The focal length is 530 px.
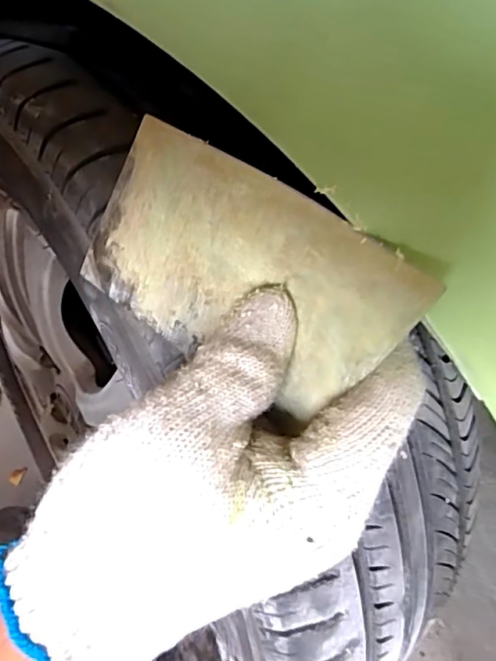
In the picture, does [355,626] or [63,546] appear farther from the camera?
[355,626]

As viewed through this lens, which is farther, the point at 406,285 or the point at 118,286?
the point at 118,286

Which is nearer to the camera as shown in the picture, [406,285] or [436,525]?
[406,285]

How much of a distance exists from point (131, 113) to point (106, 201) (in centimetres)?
5.2

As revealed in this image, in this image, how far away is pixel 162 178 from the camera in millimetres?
201

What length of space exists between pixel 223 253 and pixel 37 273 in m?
0.197

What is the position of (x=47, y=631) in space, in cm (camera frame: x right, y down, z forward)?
(-5.1, 7.5, 14.4)

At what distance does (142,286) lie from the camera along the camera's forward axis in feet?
0.690

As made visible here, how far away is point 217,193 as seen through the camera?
0.612 ft

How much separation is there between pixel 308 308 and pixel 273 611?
0.147 meters

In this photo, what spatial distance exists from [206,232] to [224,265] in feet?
0.048

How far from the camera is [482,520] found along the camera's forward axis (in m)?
0.682

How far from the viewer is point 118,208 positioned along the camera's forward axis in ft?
0.702

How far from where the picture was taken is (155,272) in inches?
8.13

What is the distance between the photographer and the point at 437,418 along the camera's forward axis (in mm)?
269

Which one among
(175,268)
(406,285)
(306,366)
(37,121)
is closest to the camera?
(406,285)

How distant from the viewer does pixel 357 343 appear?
148 millimetres

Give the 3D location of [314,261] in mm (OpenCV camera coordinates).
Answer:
(21, -22, 162)

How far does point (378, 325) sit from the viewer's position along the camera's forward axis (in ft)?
0.460

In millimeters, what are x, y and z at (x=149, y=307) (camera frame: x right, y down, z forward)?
(-39, -10, 209)

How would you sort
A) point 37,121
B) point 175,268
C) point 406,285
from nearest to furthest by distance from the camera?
1. point 406,285
2. point 175,268
3. point 37,121

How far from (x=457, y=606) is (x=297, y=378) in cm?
55.9

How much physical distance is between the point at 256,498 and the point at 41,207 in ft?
0.584
